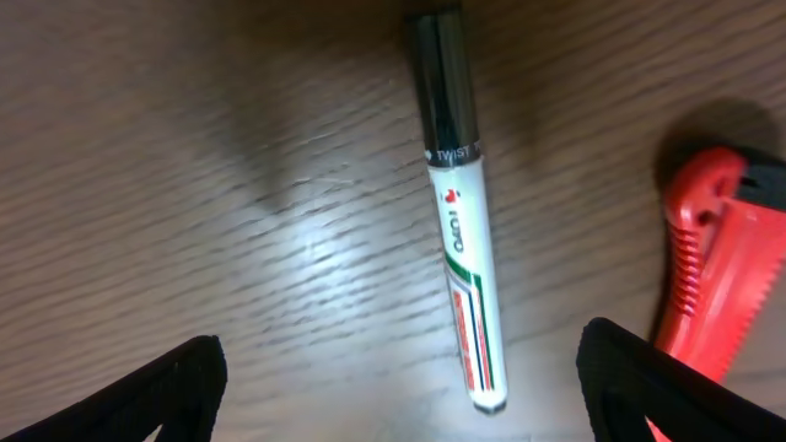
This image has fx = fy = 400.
Q1. Would a coin placed midway between the black cap seen at (446, 89) and the red utility knife seen at (719, 295) be on the right of the red utility knife seen at (719, 295) in the photo?
A1. no

Q2. Suppose wrapping paper unrolled sideways across the frame reached the black cap seen at (446, 89) first and the red utility knife seen at (719, 295) second. Which edge, left or right, did it start at?
A2. left

Q3. Treated as a south-up map, would the black cap seen at (446, 89) lie to the south of the red utility knife seen at (719, 295)?
A3. yes

Q4. Sweeping a ruler's edge top-to-bottom across the picture, which object does it meet first, the black cap seen at (446, 89) or the red utility knife seen at (719, 295)?
A4. the black cap

